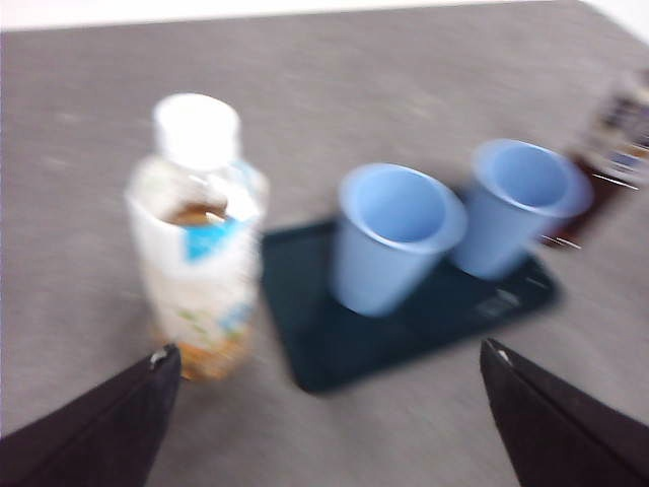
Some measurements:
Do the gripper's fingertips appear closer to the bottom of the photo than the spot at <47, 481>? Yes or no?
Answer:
No
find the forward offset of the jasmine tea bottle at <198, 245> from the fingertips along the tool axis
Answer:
9.6 centimetres
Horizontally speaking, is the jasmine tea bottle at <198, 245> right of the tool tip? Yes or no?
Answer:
No
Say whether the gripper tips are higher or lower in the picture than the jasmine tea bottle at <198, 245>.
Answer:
Lower
